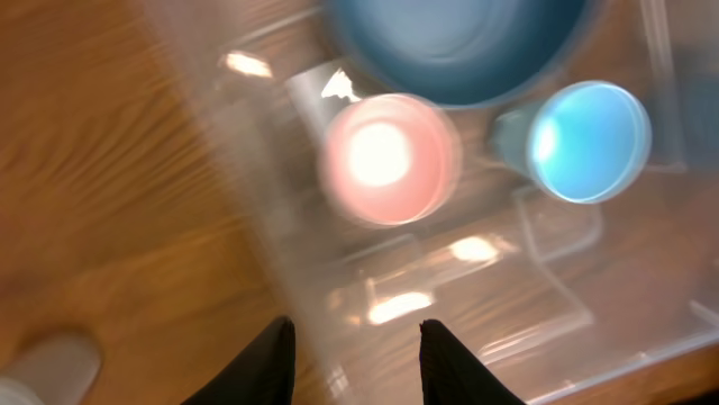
<question>If the image were mistakenly rotated 180 degrees, which side of centre would the tall blue plastic cup land on, right or left?
A: right
B: left</question>
<answer>B: left</answer>
<question>Which way, left or right, is the correct direction to pan the camera to centre the tall blue plastic cup?
A: left
B: right</question>
<answer>B: right</answer>
